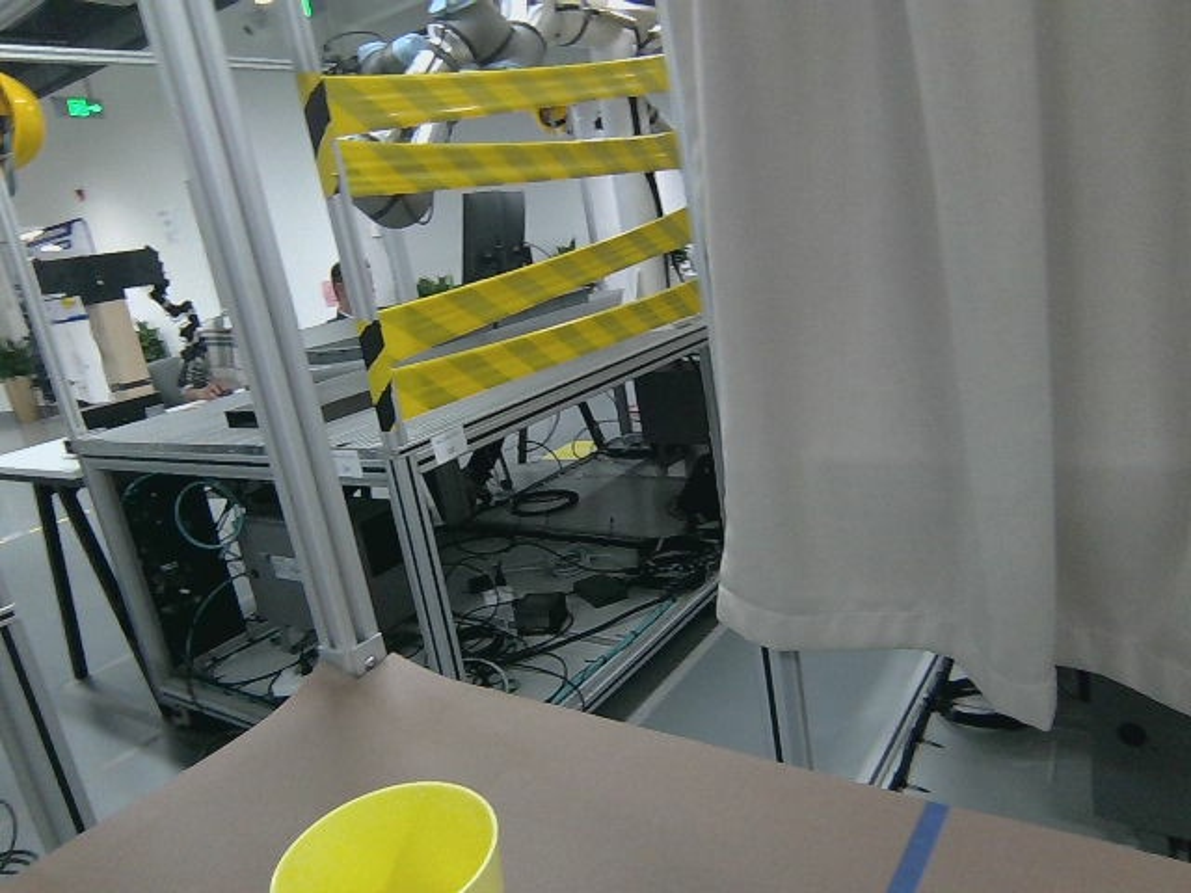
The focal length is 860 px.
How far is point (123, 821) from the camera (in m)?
0.531
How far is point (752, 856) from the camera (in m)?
0.406
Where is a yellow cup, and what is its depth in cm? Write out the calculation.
Location: (423, 836)
Edge pixels: (298, 837), (497, 837)
Size in the image = 497 - 298 = 199 px
Actual size ≈ 7.5 cm
Distance = focal length · actual size / size in the image = 860 · 7.5 / 199 = 32.4 cm
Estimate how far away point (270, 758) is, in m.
0.581
